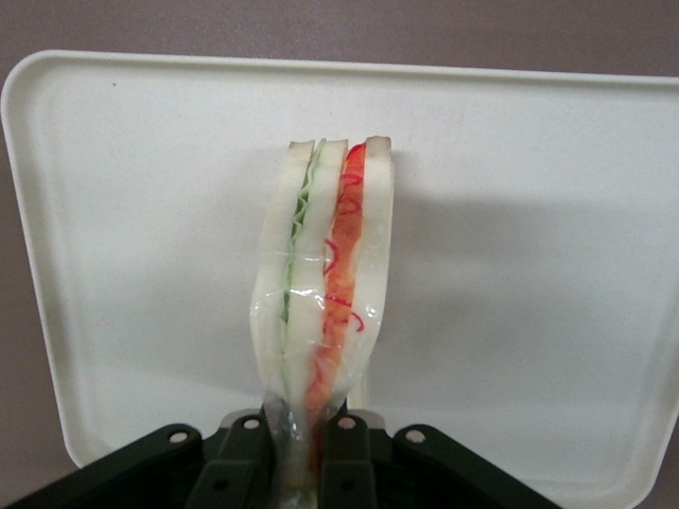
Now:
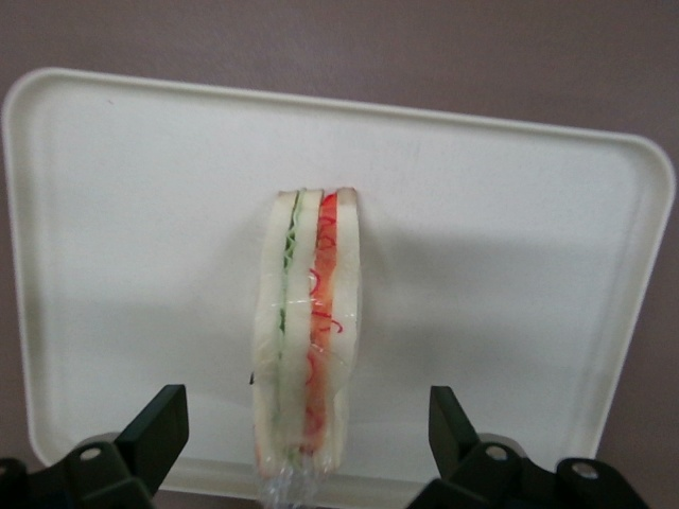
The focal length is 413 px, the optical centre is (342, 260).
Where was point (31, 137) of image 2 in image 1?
[33, 130]
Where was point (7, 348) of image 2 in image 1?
[33, 356]
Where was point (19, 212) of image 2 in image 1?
[29, 213]
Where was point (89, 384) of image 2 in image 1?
[119, 389]
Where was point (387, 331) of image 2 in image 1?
[433, 319]
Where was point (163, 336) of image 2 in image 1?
[192, 337]
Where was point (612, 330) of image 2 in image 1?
out of view
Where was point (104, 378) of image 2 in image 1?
[134, 382]
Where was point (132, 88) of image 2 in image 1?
[136, 67]
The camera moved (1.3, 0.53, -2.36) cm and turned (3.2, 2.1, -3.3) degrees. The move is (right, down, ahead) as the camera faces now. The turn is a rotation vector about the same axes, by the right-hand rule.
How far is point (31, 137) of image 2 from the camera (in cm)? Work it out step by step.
In image 1: (33, 130)
Lens distortion: small
Corrected for the turn = (33, 130) rotated by (-3.2, -2.1, 3.3) degrees = (22, 134)
Shift in x = 22 - 31 = -9 px, too small to triangulate
Depth by eye ≈ 23.9 cm
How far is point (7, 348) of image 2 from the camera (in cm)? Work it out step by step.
In image 1: (33, 356)
Lens distortion: small
Corrected for the turn = (33, 356) rotated by (-3.2, -2.1, 3.3) degrees = (-2, 365)
Shift in y = 365 - 348 = 17 px
Pixels from centre = 365 - 260 = 105 px
Depth = (focal length · move down - pixels from centre · move ahead) / shift = (413 · 0.53 - 105 · (-2.36)) / 17 = (218.89 - (-247.8)) / 17 = 466.69 / 17 = 27.5 cm
